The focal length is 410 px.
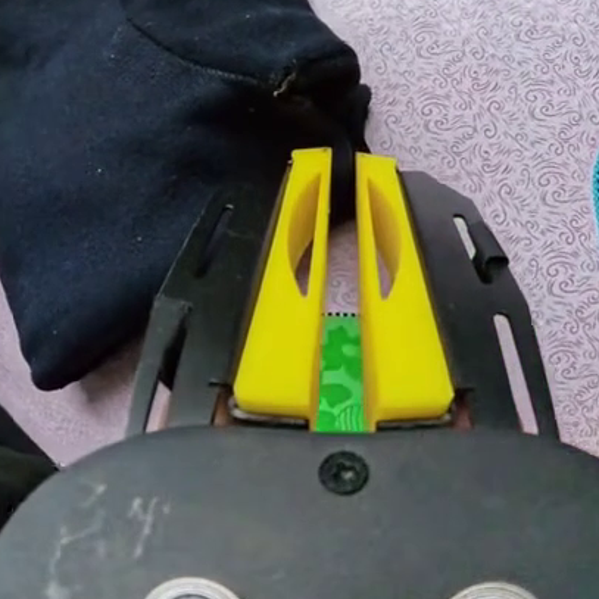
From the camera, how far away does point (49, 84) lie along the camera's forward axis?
0.27 meters

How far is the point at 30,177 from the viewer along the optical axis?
0.874 feet

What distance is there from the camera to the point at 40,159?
0.860ft

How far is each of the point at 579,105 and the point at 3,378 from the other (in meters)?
0.55

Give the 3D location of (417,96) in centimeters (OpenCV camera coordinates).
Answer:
(6.2, -10.4, 19.1)

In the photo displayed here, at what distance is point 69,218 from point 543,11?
1.054 ft

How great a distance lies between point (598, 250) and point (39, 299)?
34.5 centimetres

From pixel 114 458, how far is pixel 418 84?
0.687 feet

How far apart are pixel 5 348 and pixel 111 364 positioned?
180 mm

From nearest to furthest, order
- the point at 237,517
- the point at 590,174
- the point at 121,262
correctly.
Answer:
the point at 237,517 < the point at 590,174 < the point at 121,262

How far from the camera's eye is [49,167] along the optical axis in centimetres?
25.7

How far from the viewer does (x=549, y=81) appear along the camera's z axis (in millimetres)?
161

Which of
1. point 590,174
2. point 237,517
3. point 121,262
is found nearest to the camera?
point 237,517

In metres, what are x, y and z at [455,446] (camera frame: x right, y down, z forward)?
(0.021, 0.022, 0.056)

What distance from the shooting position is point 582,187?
165 millimetres

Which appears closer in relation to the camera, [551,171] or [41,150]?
[551,171]

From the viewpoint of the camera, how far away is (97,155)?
9.30 inches

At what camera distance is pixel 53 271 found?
267 millimetres

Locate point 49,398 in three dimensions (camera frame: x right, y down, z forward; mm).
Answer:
(-227, 106, 353)

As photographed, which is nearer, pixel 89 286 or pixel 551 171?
pixel 551 171

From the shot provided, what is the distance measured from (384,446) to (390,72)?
0.657ft

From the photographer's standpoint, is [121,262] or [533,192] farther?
[121,262]

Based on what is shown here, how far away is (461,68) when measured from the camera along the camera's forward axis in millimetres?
179
